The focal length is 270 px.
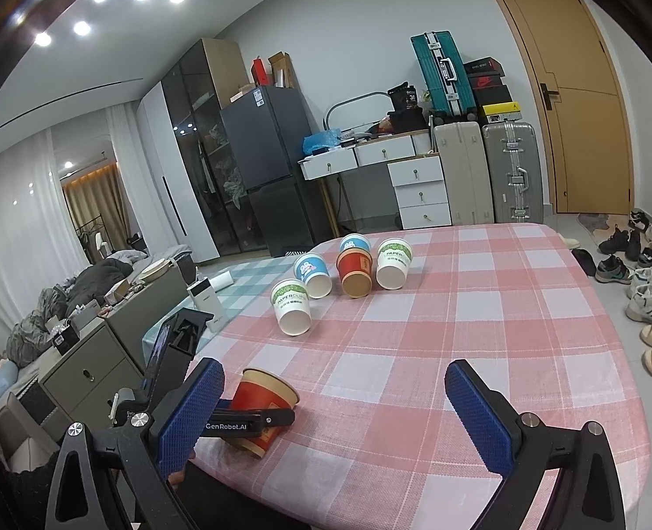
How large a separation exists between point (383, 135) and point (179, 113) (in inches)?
101.48

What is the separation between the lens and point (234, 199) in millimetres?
2909

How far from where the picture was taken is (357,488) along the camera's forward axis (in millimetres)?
211

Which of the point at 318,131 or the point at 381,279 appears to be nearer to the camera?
the point at 381,279

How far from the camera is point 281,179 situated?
228.6cm

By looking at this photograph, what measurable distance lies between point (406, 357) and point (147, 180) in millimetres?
4352

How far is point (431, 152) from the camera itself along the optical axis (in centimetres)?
168.7

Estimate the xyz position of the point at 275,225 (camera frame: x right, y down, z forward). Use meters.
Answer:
(-0.491, -0.382, 2.569)

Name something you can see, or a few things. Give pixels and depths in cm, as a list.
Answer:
- white box (208,300): 75.0 cm

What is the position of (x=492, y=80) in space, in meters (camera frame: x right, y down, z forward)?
(1.117, -1.299, 1.252)

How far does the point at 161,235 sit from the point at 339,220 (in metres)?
2.798

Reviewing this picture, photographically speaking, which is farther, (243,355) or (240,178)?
(240,178)

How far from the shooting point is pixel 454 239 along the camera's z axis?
1.874 ft

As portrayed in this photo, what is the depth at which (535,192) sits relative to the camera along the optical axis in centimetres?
136.5

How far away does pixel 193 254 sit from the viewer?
12.036ft

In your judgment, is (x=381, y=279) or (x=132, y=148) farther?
(x=132, y=148)

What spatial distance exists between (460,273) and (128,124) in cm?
468.3

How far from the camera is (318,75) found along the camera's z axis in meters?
2.112
